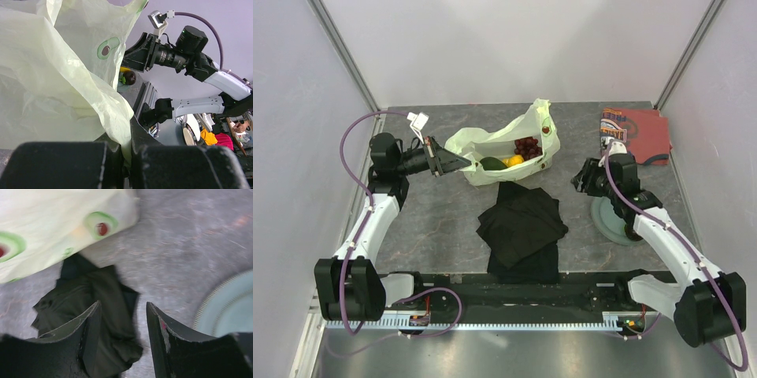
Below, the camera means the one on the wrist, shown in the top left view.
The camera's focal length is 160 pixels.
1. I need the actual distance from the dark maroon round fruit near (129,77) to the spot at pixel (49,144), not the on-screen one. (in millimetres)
645 mm
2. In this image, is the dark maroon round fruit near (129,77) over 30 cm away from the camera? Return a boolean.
True
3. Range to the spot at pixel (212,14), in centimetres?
66.0 cm
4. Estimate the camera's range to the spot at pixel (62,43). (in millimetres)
80 mm
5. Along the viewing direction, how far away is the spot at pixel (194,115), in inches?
57.8 in
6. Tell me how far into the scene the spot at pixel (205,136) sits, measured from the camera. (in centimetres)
199.5 cm
